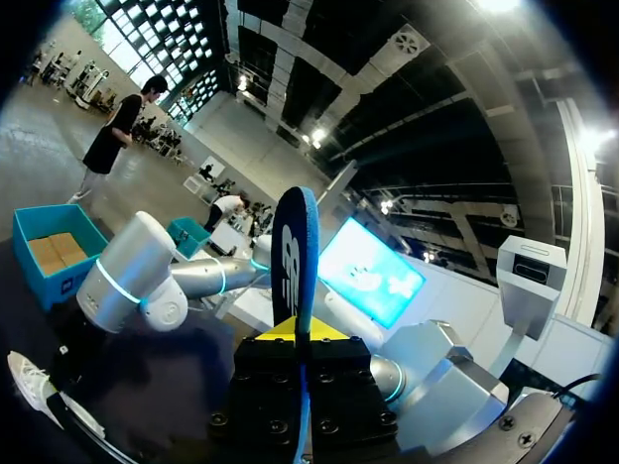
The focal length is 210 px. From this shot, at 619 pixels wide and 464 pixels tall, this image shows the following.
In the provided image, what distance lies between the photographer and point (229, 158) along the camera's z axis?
7847 mm

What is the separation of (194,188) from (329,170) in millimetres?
5352

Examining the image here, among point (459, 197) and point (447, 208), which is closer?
point (459, 197)

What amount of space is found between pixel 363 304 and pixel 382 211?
7.131 meters

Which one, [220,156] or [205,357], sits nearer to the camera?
[205,357]

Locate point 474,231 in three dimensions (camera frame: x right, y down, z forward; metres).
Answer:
(5.214, -0.052, 5.117)

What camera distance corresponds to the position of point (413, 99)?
3.856 meters

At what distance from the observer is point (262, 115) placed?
804.7cm

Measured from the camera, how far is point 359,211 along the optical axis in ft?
28.279

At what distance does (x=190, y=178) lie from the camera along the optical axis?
6390mm

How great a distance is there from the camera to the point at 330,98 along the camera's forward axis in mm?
5539

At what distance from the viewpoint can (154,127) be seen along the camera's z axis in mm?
5830

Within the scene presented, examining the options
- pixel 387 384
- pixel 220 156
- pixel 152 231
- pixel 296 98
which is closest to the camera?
pixel 152 231

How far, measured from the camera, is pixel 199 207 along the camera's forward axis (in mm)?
5895

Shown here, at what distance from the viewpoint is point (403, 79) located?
3.572 meters

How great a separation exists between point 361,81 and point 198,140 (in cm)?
660.0

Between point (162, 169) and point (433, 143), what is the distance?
27.215 feet

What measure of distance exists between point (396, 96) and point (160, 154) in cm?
853.0

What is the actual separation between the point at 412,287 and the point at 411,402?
1.695m

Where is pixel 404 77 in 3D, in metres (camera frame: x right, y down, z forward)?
(2.204, -3.573, 3.507)

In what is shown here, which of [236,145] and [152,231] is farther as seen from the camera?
[236,145]

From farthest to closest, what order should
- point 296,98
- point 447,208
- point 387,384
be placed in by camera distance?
point 296,98, point 447,208, point 387,384

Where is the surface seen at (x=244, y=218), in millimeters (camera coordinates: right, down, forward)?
(-1395, -292, 4364)
